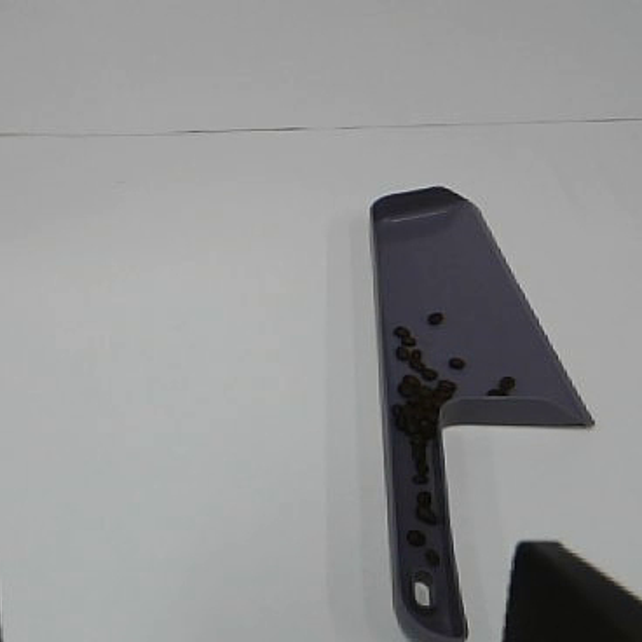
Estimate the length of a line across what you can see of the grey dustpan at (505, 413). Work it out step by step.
Physical size ≈ 11.3 cm
Edge pixels: (384, 421), (587, 409)
Apparent size = √((587 - 384)² + (421 - 409)²) = 203 px
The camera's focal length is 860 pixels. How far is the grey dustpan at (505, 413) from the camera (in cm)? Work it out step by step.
Distance = focal length · physical size / apparent size = 860 · 11.3 / 203 = 47.9 cm
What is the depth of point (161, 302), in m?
0.539
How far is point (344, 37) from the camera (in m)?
0.765
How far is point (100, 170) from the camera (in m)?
0.638
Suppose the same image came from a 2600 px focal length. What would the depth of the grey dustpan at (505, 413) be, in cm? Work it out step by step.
Distance = focal length · physical size / apparent size = 2600 · 11.3 / 203 = 144.7 cm
